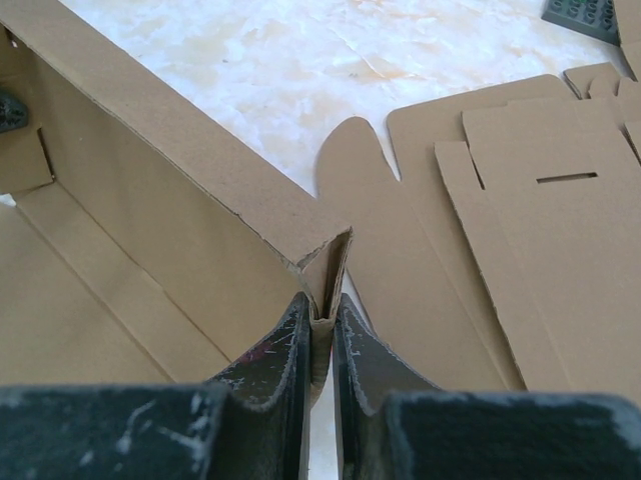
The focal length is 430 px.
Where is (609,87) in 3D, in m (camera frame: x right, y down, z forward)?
(0.242, -0.128, 0.351)

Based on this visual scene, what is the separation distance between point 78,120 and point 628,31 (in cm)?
43.6

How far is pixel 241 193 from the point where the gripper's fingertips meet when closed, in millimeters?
50

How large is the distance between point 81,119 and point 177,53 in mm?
168

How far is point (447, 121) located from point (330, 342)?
0.248 metres

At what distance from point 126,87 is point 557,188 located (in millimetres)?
274

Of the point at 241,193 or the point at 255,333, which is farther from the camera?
the point at 255,333

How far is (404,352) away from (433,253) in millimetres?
68

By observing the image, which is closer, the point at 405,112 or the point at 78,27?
the point at 78,27

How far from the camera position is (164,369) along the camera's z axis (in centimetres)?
22.4

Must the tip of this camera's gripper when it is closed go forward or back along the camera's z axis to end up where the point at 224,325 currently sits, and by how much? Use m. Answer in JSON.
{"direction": "forward", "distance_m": 0.060}

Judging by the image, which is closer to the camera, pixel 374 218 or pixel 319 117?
pixel 374 218

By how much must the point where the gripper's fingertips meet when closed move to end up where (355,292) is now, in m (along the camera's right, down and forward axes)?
(0.019, 0.010, 0.108)

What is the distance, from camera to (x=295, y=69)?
13.45 inches

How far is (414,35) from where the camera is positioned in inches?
14.69

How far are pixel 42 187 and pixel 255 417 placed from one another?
283 millimetres

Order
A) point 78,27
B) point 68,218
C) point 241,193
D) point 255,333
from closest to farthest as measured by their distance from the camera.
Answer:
point 241,193, point 78,27, point 255,333, point 68,218

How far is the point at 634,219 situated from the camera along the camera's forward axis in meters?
0.287

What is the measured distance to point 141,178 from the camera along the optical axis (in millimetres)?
187

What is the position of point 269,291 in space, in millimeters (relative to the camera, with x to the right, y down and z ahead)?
(-19, 19, 164)

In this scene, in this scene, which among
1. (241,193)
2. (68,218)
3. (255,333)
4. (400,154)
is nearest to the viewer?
(241,193)

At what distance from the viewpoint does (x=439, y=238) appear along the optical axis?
0.277 meters

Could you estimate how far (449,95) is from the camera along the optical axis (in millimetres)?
342

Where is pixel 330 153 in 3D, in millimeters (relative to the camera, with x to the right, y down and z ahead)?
(7, -59, 295)

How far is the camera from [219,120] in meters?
0.312

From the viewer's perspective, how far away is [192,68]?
0.333 m

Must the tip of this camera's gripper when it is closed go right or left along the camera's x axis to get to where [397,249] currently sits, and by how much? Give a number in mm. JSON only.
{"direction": "right", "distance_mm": 46}
